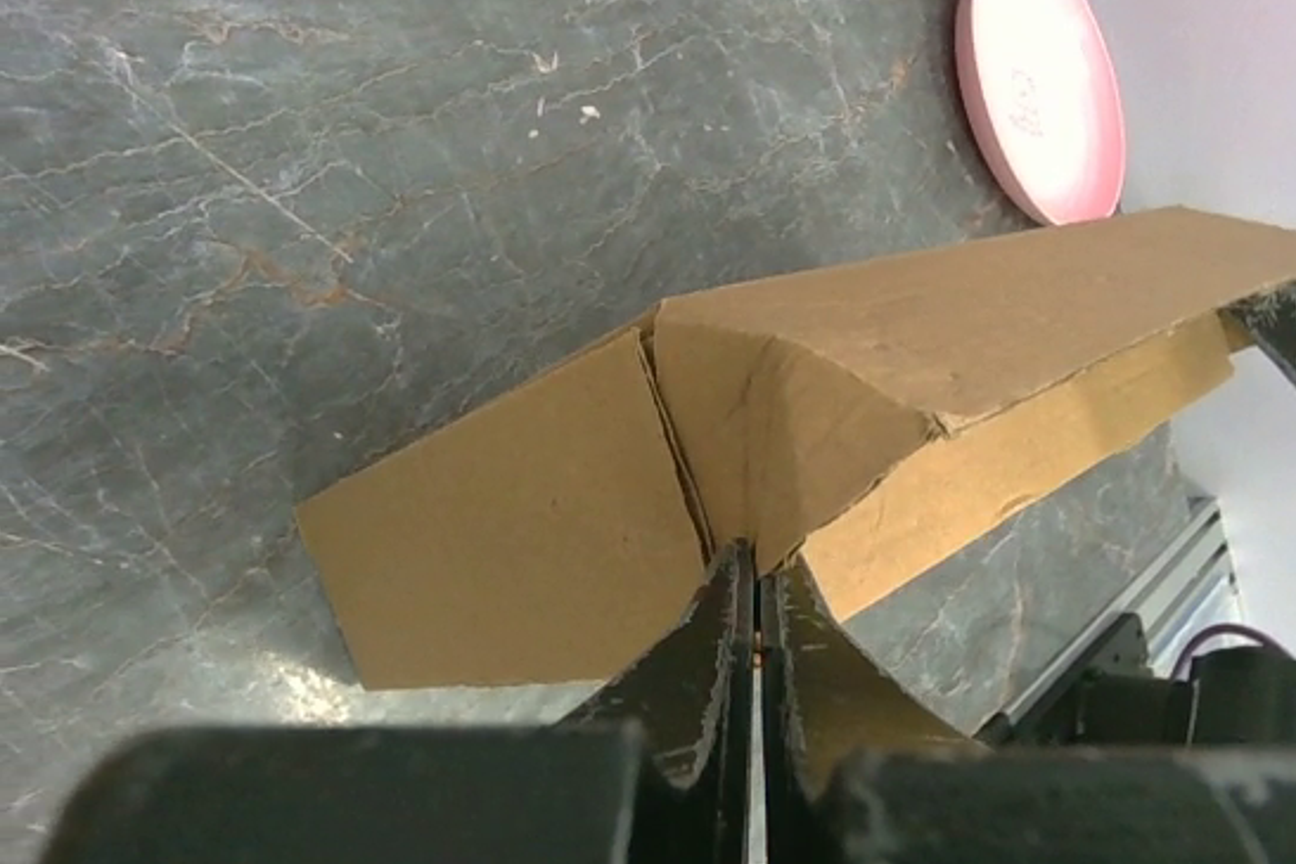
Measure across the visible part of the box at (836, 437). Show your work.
Actual size ≈ 30.8 cm
Endpoints: (318, 569), (1227, 338)
Size in the image = sqrt((1227 - 318)^2 + (569 - 338)^2) = 938 px
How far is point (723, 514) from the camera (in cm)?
15.4
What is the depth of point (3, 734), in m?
0.226
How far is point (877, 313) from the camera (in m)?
0.160
